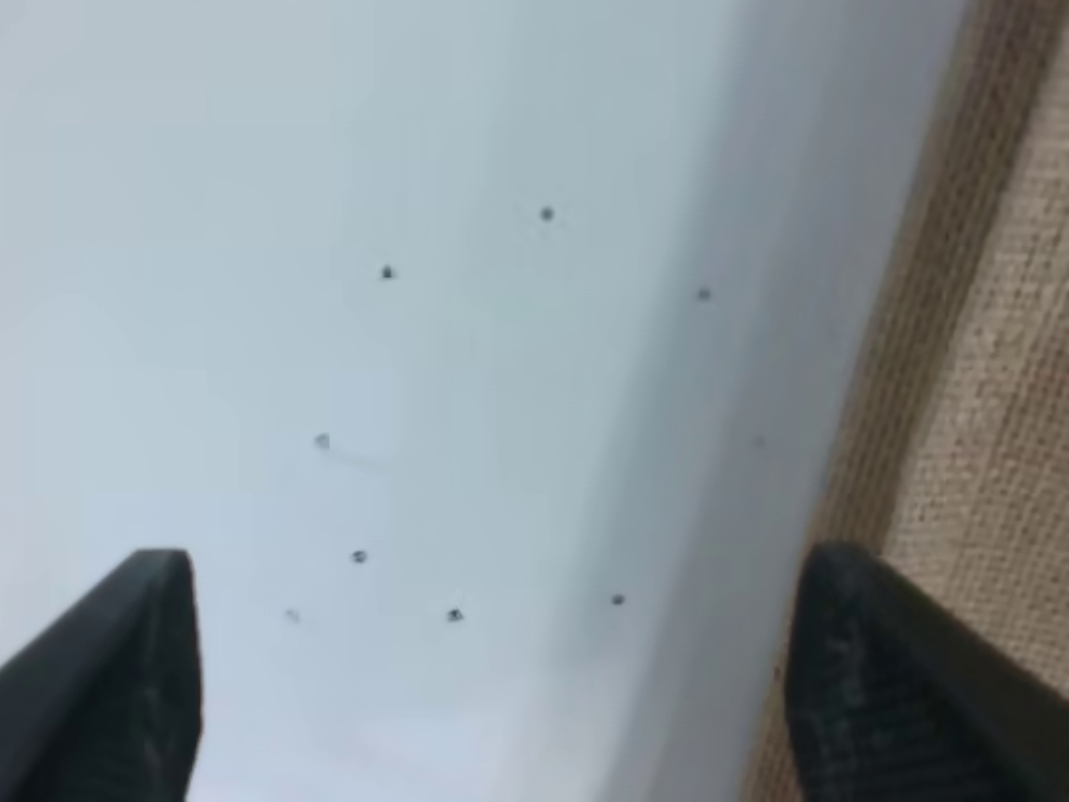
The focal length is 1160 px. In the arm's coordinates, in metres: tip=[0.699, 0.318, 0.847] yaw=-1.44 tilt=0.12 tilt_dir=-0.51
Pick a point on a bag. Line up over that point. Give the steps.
Bag: at (992, 380)
Where the gripper would land: (438, 330)
Gap right in the image ≈ 0.087 m
Gap up in the image ≈ 0.003 m
Image right, in the arm's axes = (cos(yaw), sin(yaw)) = (cos(-1.44), sin(-1.44)) = (0.130, -0.991)
Image up, in the arm's axes = (-sin(yaw), cos(yaw)) = (0.991, 0.130)
Move = gap right · image right + gap up · image up = 0.087 · (0.130, -0.991) + 0.003 · (0.991, 0.130) = (0.014, -0.086) m
New position = tip + move = (0.699, 0.318) + (0.014, -0.086) = (0.713, 0.232) m
Length of the move = √(0.014² + (-0.086)²) = 0.087 m
Lined up to begin with (within 0.02 m)? 0.087 ≥ 0.02, so no
